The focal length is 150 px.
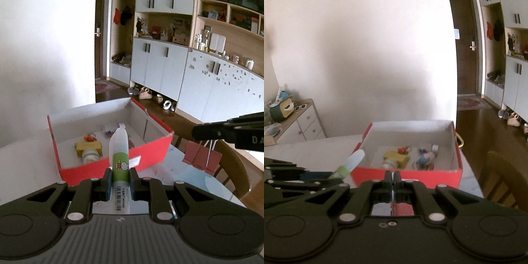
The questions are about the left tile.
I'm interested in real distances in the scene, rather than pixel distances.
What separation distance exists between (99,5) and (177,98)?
7.379 feet

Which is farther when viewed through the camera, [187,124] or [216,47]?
[216,47]

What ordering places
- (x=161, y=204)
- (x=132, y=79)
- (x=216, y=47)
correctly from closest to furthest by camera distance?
(x=161, y=204) < (x=216, y=47) < (x=132, y=79)

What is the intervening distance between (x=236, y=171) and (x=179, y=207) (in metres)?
0.485

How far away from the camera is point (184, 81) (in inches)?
73.59

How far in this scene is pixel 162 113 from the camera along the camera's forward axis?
2.172m

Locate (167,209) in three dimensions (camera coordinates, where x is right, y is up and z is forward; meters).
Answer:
(0.018, -0.037, 0.067)

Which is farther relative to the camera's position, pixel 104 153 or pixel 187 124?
pixel 187 124

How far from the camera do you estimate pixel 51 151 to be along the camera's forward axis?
416mm

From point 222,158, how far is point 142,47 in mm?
2156

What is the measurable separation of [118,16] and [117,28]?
0.253 metres

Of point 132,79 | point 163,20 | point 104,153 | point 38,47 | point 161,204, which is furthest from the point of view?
point 132,79

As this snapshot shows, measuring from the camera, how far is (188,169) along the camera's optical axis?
0.416 m

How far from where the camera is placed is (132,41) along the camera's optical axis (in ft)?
7.203

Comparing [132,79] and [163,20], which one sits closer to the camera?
[163,20]

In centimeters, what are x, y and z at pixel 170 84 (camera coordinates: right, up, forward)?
(55.6, 66.9, 205.8)

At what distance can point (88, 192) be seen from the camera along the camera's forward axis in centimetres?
8.2

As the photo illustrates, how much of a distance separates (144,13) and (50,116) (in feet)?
7.905

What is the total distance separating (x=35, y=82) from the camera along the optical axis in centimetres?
88.2

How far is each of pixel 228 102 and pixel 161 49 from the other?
114.7cm

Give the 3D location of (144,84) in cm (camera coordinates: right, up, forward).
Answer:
(20.5, 77.8, 242.9)

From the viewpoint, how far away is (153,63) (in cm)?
210.9

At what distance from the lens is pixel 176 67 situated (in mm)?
1872
